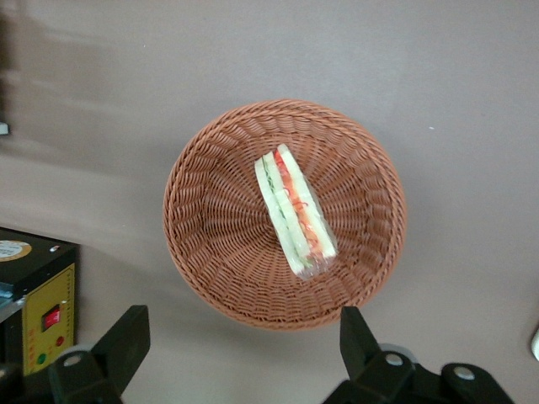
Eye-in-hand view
### Along the gripper's axis, how far is the basket at pixel (220, 244) ahead of the jaws?
About 11.3 inches.

### Where does the basket at pixel (220, 244) sit, left or right, with respect to the gripper?
Left.

